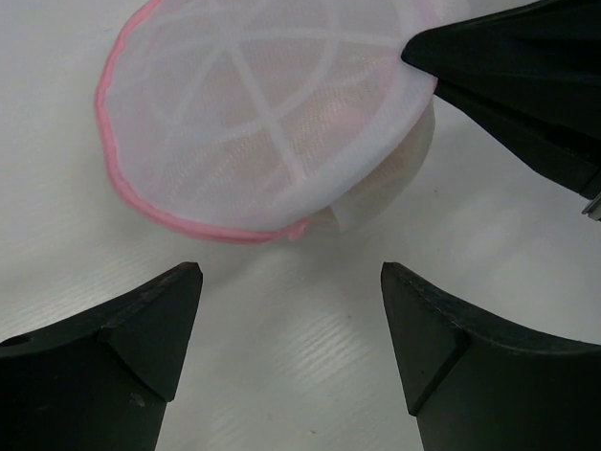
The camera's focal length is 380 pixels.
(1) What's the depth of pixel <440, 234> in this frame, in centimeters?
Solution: 30.2
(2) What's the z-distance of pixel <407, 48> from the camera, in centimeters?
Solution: 14.3
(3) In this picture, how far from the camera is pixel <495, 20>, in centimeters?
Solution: 13.5
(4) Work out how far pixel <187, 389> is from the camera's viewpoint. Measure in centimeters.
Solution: 23.6
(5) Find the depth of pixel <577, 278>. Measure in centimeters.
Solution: 33.2
